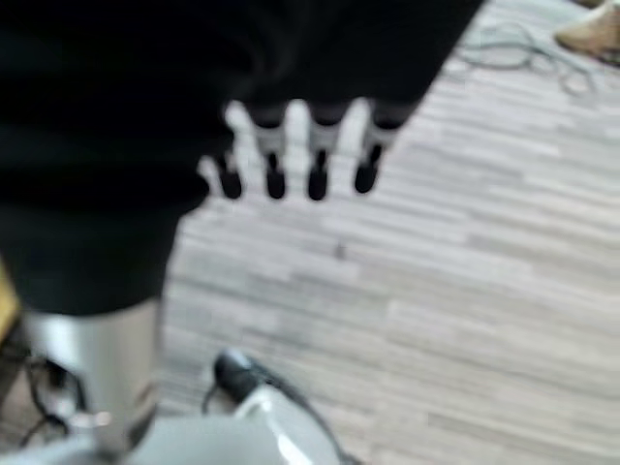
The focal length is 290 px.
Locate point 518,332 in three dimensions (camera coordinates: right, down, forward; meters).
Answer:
(0.358, 0.162, 0.498)

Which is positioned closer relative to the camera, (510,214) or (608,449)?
(608,449)

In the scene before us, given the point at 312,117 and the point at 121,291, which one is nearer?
the point at 121,291

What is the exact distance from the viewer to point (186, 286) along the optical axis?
1.732 feet

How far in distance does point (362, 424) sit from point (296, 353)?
5.48 inches

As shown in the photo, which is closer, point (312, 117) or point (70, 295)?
point (70, 295)

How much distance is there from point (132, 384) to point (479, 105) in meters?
0.921

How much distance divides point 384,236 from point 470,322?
208 mm

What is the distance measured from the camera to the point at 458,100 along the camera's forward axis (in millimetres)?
765

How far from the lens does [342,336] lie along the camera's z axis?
49.2 centimetres

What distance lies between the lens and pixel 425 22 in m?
0.060

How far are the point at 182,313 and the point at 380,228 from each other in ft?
1.303

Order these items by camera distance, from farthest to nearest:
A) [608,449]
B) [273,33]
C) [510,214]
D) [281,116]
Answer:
[510,214] → [608,449] → [281,116] → [273,33]

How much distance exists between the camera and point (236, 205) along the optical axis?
0.604 meters

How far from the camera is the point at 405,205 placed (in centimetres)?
61.3

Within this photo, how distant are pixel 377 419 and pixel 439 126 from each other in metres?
0.648

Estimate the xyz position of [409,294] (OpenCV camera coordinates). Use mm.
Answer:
(183, 102, 527)

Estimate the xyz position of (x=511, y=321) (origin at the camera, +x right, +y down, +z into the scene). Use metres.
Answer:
(0.351, 0.145, 0.507)

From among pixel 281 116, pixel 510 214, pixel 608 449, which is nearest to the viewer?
pixel 281 116

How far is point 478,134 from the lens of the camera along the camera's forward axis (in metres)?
0.714

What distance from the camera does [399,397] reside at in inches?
17.64

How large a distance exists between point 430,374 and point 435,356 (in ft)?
0.099

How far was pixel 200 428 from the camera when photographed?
184mm
